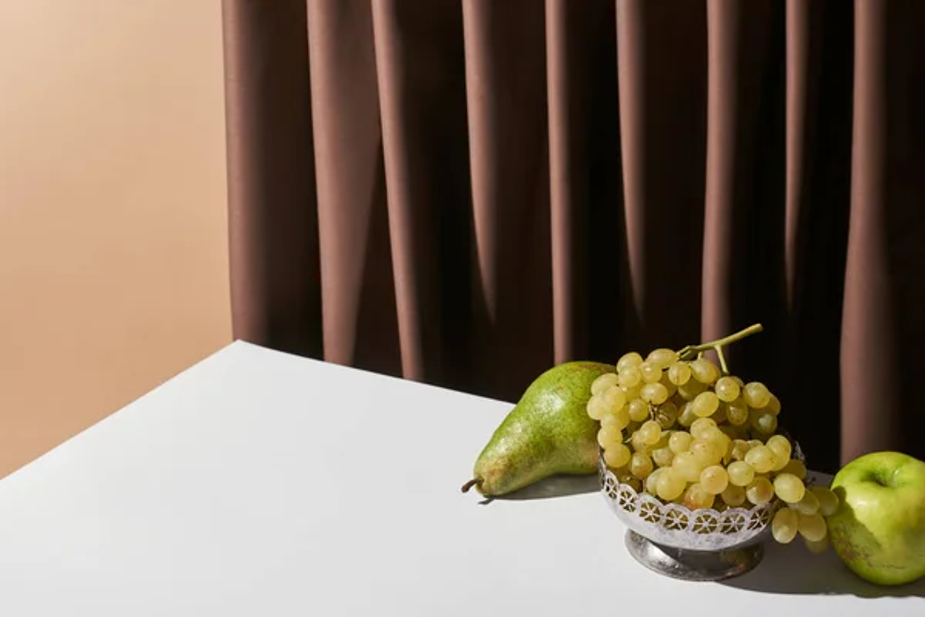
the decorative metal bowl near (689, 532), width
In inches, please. 4.1 inches, roughly.
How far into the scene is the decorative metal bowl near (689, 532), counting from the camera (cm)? The camera is 103.1 centimeters from the decorative metal bowl near (689, 532).
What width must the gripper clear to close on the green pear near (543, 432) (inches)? It's about 2.6 inches across.
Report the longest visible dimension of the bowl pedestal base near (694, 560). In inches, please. Around 3.1 inches, longest side.
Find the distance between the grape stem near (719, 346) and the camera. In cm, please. The grape stem near (719, 346) sits about 106.0 centimeters away.
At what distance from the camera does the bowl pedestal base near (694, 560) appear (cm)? 107.3 centimeters from the camera.
